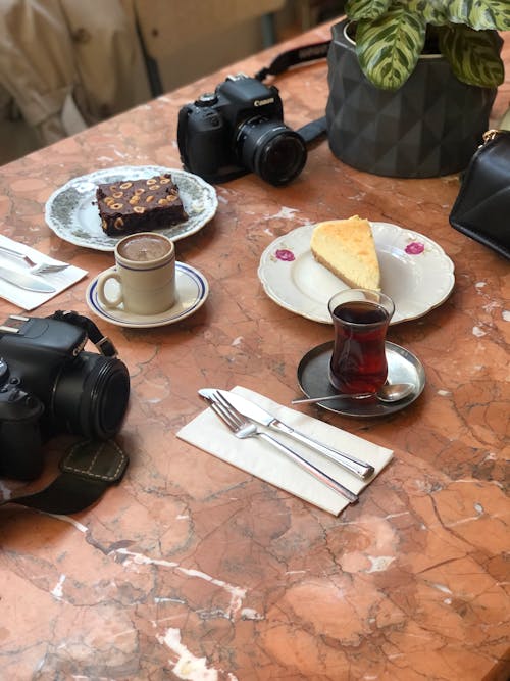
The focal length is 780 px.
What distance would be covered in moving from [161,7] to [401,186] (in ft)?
4.88

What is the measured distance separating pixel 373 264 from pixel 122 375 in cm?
42

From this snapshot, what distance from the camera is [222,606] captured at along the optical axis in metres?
0.75

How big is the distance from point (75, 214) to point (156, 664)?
819mm

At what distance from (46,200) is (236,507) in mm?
784

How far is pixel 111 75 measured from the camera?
2385 millimetres

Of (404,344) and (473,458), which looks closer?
(473,458)

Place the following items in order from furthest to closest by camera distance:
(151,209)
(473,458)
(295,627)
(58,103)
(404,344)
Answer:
(58,103) → (151,209) → (404,344) → (473,458) → (295,627)

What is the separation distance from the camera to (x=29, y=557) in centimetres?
80

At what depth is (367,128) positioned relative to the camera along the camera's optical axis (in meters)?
1.38

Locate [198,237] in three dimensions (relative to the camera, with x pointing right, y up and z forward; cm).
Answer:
(-9, 17, 129)

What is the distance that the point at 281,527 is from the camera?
82 centimetres

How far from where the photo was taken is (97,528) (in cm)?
82

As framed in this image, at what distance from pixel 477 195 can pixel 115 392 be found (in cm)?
64

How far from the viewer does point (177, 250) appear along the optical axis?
4.15 feet

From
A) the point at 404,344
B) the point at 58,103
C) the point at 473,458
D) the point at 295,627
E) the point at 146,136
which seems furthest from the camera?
the point at 58,103

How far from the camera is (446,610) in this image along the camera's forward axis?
732mm

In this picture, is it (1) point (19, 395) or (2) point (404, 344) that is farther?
(2) point (404, 344)

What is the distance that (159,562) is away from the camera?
787mm

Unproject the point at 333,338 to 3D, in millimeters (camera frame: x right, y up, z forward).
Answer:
(107, 3, 1068)

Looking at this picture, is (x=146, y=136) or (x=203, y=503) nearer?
(x=203, y=503)

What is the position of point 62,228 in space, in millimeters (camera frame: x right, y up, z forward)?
(-312, 182, 1271)

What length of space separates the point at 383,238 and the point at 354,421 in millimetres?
403
